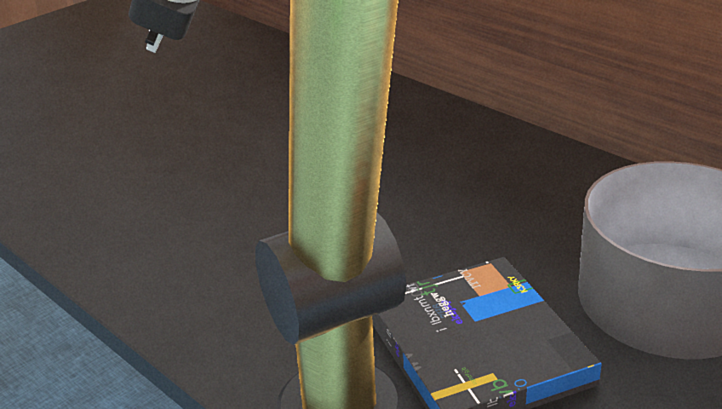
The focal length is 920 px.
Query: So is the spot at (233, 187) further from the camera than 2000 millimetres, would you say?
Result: no
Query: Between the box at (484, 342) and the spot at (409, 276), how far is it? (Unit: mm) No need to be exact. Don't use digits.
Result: one hundred forty-one millimetres
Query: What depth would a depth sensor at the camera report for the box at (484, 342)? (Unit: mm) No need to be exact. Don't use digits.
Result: seven hundred seventy millimetres
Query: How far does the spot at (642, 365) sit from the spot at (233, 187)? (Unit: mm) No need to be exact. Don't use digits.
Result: four hundred eighty-eight millimetres
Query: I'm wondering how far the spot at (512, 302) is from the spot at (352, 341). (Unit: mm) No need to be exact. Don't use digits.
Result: two hundred twenty millimetres
